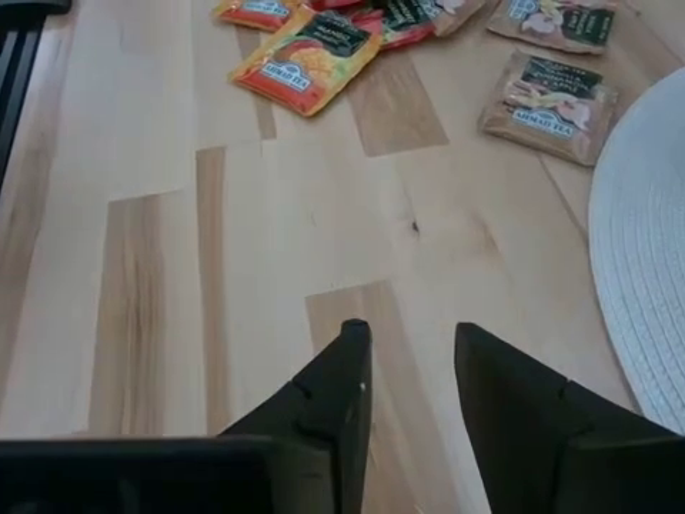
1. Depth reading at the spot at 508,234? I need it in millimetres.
Maybe 209 mm.
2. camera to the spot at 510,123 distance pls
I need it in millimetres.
247 mm.
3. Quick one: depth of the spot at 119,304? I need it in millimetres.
Maybe 202 mm.
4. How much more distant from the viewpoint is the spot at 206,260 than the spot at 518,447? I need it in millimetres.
Around 141 mm, I think.
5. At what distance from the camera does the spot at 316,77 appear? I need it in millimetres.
It's 269 mm away.
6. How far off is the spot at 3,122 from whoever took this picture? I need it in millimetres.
The spot at 3,122 sits about 269 mm away.
